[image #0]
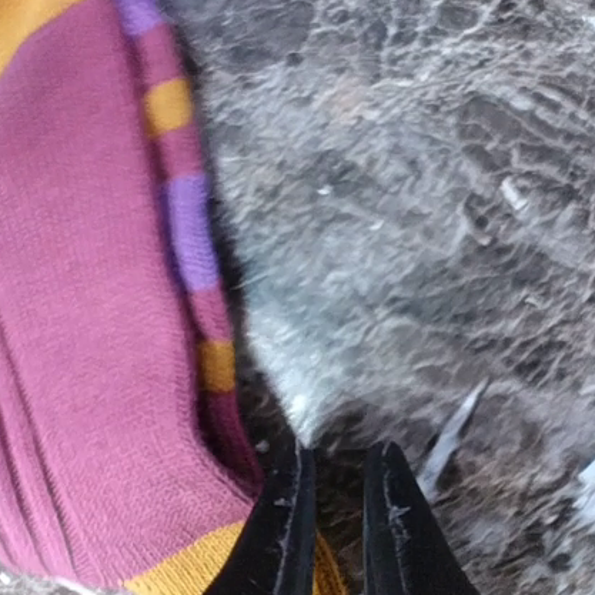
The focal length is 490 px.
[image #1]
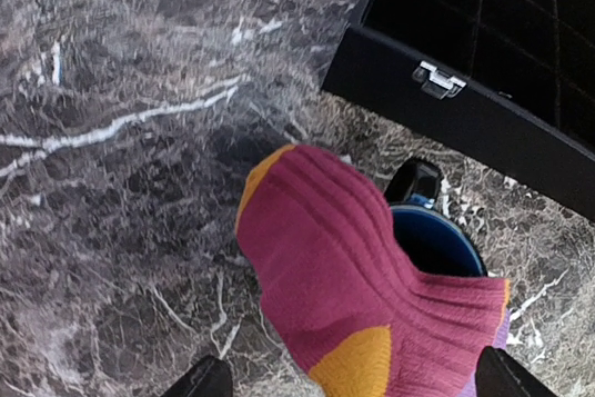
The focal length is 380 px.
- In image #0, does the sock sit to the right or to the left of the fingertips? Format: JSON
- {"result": "left"}
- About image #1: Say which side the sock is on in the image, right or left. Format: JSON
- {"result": "right"}
